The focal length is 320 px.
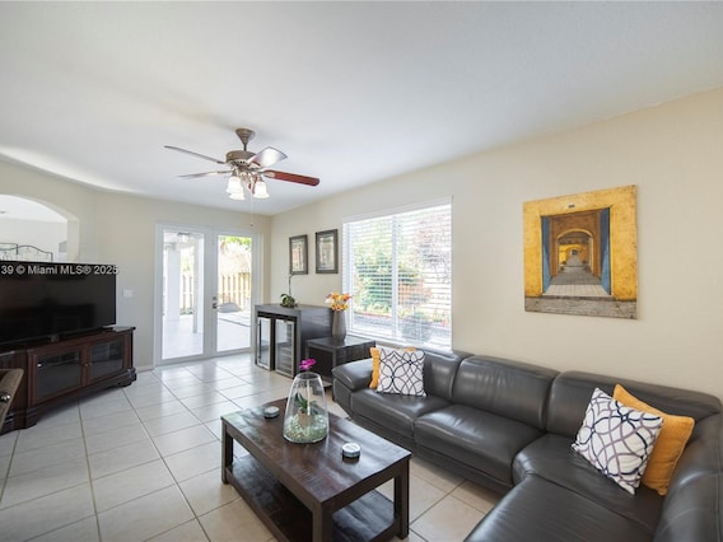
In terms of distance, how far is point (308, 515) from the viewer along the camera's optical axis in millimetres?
1876

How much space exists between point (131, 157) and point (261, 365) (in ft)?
11.0

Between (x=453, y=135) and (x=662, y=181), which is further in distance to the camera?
(x=453, y=135)

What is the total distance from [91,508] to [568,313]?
11.8 feet

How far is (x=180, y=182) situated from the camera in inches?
164

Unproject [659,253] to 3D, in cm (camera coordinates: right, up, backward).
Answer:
(205, 12, -221)

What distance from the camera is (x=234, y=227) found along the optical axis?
5.95m

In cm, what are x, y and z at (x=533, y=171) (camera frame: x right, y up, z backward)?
(150, 87, -282)

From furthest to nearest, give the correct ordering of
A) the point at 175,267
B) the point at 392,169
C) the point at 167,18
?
the point at 175,267, the point at 392,169, the point at 167,18

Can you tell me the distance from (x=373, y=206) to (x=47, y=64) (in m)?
3.13

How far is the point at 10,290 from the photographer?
3337mm

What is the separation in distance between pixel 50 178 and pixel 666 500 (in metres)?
5.96

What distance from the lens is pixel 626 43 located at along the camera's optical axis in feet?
5.43

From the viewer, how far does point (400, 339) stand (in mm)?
3976

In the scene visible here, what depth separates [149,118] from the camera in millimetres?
2477

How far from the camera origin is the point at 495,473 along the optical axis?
198 centimetres

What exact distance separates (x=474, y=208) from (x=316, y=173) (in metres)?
1.83

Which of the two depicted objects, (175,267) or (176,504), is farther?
(175,267)

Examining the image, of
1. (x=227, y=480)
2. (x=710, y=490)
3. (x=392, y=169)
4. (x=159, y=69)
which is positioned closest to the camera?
(x=710, y=490)

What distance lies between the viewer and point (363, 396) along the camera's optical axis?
2.91 meters

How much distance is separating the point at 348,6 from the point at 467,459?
2606mm

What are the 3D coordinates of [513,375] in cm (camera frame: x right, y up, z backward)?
(118, -81, -252)
